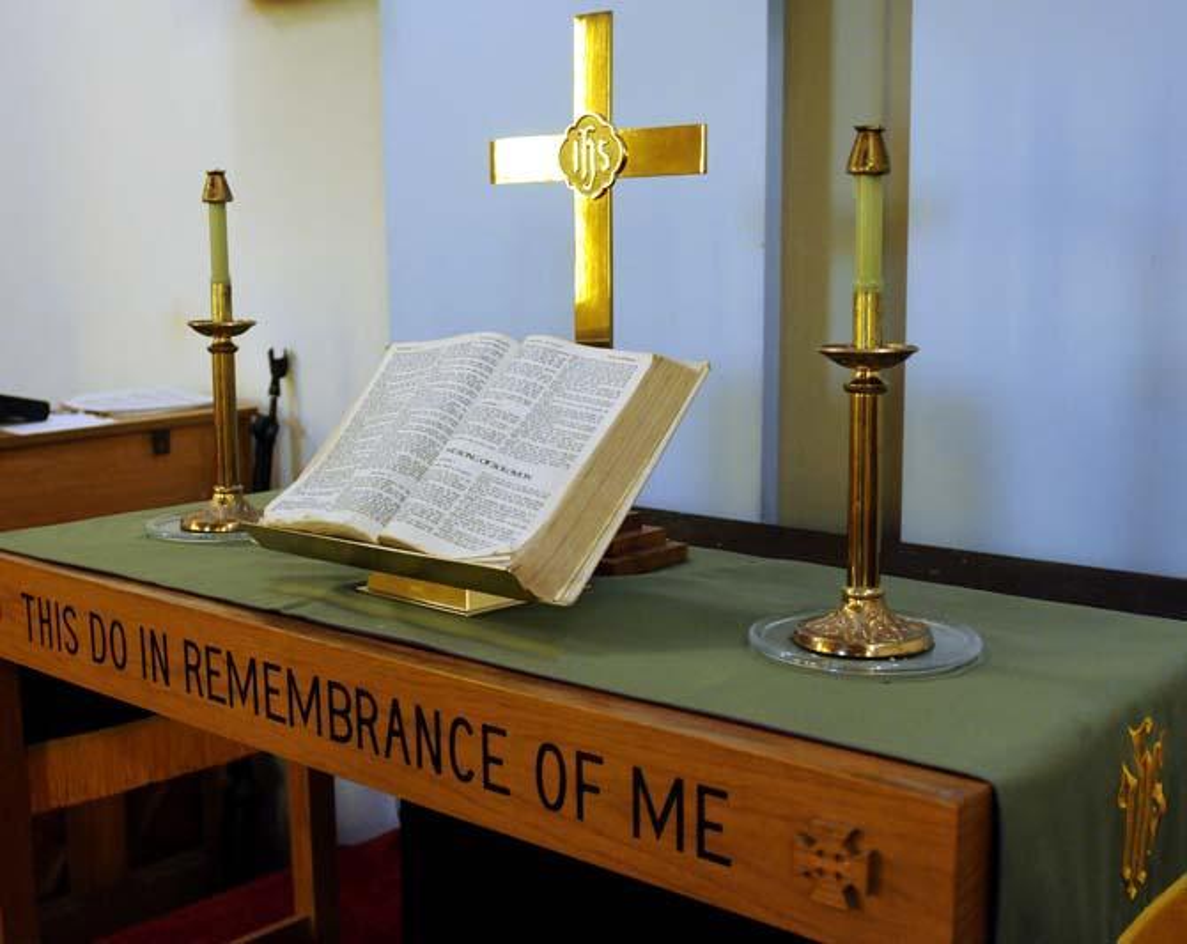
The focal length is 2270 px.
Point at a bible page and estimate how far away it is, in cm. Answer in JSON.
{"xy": [518, 448], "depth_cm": 205.2}
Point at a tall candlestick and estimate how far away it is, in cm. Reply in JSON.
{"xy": [861, 594], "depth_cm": 192.5}
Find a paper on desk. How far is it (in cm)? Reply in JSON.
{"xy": [139, 401], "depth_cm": 352.0}
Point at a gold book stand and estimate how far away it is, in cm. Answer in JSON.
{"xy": [406, 572], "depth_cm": 205.1}
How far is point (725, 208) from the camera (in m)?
2.739
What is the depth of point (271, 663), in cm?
207.0
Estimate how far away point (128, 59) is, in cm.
382.7
